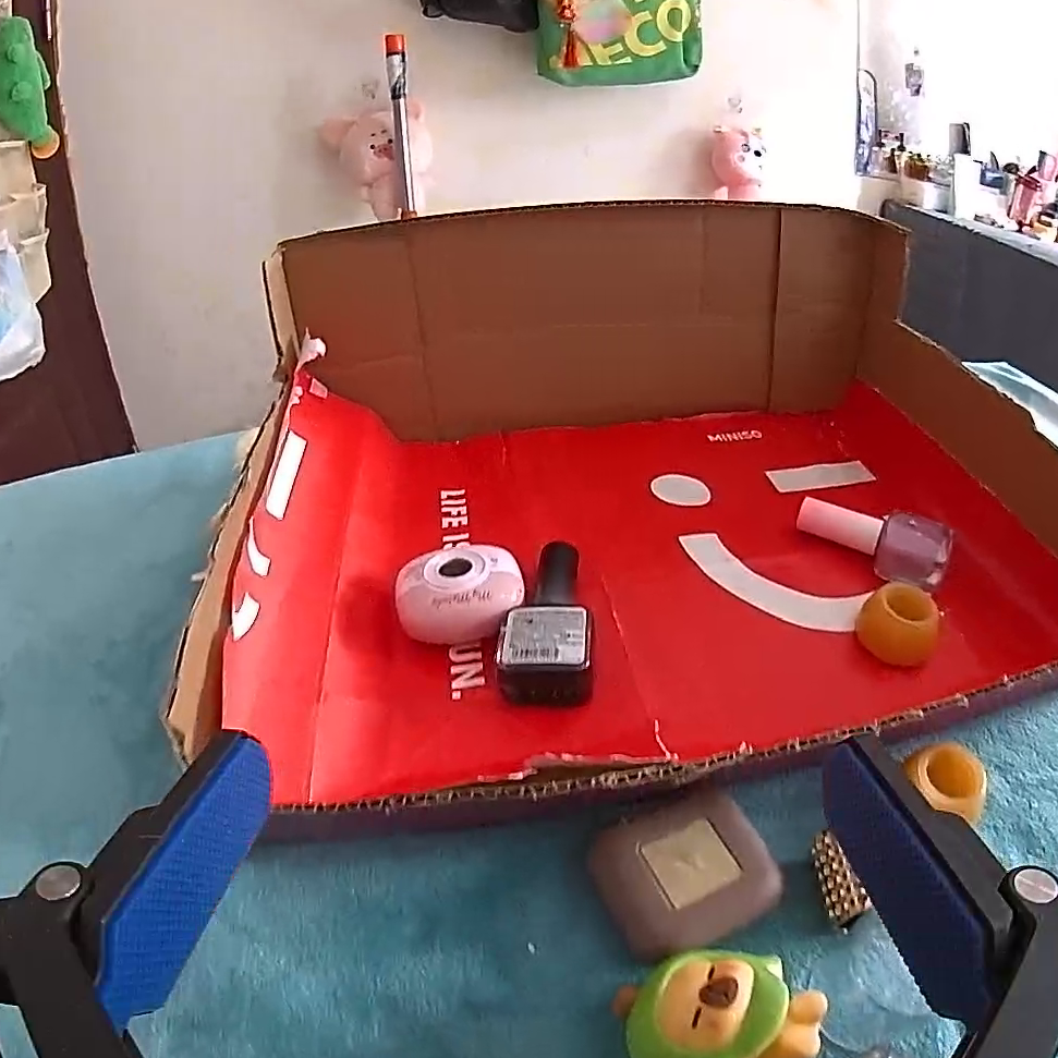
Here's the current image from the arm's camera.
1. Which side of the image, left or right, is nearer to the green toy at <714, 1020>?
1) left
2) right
2
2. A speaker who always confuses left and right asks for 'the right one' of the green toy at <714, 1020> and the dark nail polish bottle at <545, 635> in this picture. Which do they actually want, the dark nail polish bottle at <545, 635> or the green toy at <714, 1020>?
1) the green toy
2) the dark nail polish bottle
2
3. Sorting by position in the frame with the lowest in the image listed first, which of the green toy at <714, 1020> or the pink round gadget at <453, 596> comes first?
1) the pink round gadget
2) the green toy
2
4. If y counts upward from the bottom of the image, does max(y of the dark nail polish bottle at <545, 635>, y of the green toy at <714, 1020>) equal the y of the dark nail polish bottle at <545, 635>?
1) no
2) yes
2
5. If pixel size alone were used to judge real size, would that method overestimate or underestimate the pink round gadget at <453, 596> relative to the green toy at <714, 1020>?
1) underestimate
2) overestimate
1
